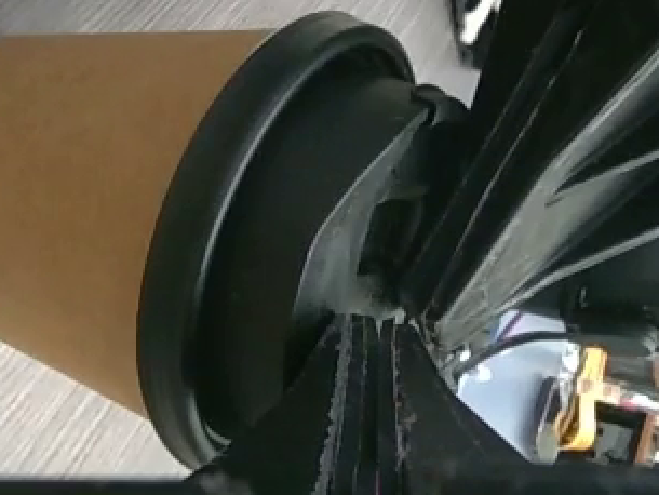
Which object, the surface at (x=122, y=234) or the surface at (x=623, y=167), has more distance to the camera?
The surface at (x=623, y=167).
Which object, the surface at (x=536, y=91) or the surface at (x=152, y=11), has more distance to the camera?
The surface at (x=152, y=11).
Which object, the surface at (x=396, y=5) or the surface at (x=619, y=163), has more distance to the camera?
The surface at (x=396, y=5).
